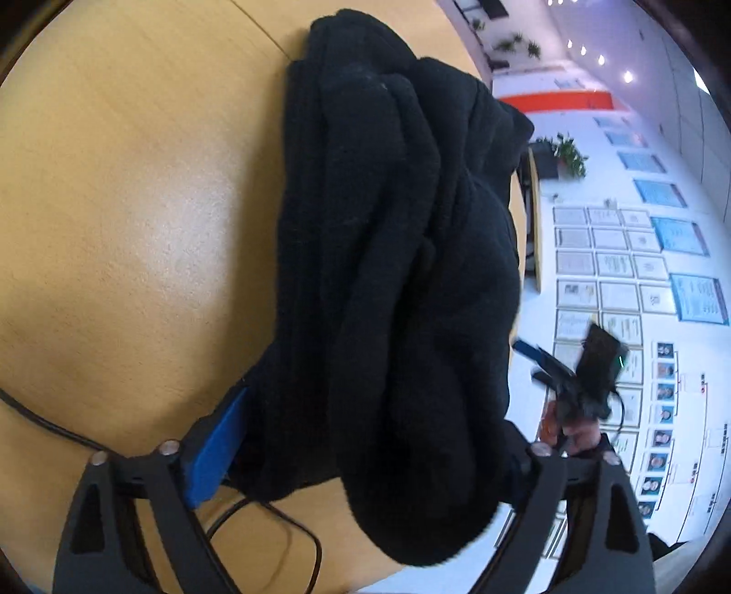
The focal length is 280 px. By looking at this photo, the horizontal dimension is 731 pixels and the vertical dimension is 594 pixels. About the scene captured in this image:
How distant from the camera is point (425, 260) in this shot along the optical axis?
0.089 m

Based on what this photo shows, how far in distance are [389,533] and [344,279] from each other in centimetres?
9.3

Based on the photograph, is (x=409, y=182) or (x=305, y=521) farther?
(x=305, y=521)

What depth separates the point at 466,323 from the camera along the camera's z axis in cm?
8.3

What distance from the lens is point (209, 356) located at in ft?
0.366

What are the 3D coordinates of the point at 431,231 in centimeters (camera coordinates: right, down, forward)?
(2.5, -2.7, 9.1)

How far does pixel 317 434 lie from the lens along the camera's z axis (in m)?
0.107

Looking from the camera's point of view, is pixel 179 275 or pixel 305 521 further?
pixel 305 521

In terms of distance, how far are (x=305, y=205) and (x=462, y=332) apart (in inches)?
2.80

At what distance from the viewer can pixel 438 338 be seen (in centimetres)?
8.6

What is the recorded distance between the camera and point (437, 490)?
75 millimetres

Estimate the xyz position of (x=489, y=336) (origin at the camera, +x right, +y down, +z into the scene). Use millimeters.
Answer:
(42, 8, 83)

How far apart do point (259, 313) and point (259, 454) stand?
6.5 centimetres

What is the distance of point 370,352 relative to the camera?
85 mm

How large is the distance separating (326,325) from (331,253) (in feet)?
0.081

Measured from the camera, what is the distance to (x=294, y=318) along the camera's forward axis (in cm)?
10.3

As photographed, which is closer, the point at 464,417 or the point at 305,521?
the point at 464,417

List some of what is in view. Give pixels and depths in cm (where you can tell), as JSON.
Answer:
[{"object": "black cable", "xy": [286, 518]}, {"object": "black fleece garment", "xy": [388, 274], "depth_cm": 8.7}, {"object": "yellow wooden table", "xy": [114, 205]}]
